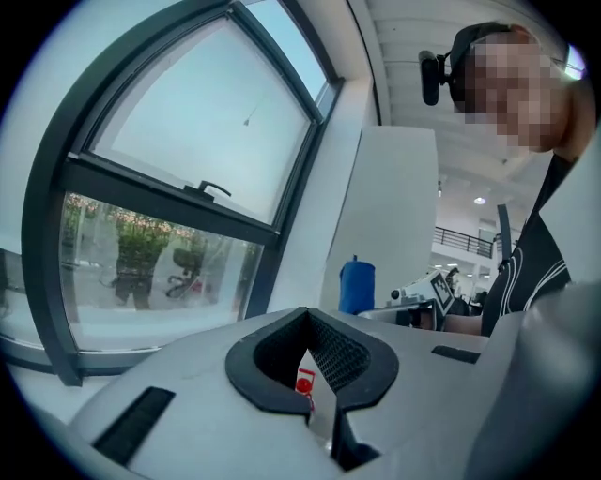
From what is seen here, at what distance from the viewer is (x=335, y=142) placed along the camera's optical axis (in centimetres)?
76.6

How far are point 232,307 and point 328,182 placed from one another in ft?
3.022

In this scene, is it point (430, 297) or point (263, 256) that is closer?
point (430, 297)

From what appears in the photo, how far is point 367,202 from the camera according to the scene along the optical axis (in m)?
0.625

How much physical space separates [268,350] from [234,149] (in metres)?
0.667

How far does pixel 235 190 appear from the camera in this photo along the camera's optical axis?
557 millimetres

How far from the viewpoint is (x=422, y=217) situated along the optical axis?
0.502 metres

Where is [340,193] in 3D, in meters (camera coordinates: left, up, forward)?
(-0.190, 0.234, 0.693)

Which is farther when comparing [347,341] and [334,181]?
[334,181]

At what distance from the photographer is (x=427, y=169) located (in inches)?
19.97

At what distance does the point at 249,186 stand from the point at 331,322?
2.168 feet

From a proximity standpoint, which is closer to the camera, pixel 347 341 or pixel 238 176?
pixel 347 341

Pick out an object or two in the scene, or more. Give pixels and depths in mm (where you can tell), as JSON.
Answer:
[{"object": "glass", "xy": [197, 130]}, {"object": "cloth", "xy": [357, 286], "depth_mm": 166}, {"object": "handle", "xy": [202, 187], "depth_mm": 434}]

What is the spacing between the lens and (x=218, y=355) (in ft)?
0.153

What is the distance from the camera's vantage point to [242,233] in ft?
1.962

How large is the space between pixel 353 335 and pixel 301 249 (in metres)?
0.672

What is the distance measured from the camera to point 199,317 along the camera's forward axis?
1.928 feet

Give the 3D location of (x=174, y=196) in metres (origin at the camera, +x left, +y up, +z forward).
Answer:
(0.388, 0.130, 0.332)
